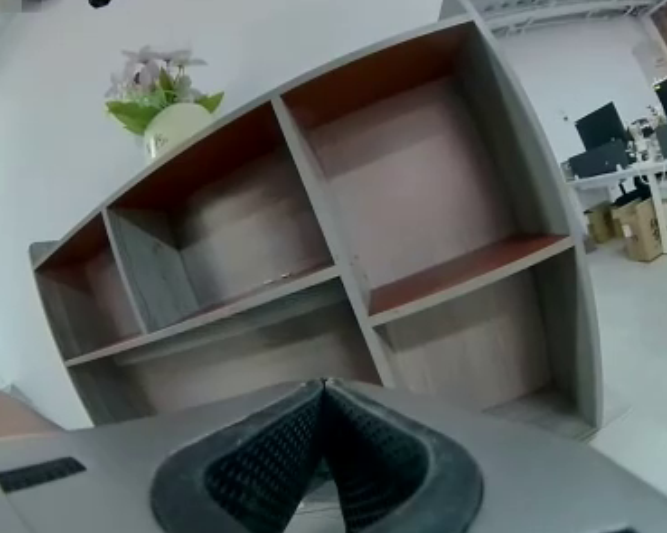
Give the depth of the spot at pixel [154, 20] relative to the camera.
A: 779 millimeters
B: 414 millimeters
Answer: B: 414 millimeters
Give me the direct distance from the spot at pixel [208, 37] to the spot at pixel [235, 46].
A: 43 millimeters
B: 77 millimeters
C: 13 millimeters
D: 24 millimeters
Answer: B: 77 millimeters
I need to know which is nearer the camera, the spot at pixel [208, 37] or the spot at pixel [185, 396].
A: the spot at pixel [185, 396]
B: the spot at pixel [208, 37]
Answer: B: the spot at pixel [208, 37]
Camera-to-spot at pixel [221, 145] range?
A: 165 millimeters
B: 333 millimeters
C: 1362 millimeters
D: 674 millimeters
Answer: B: 333 millimeters
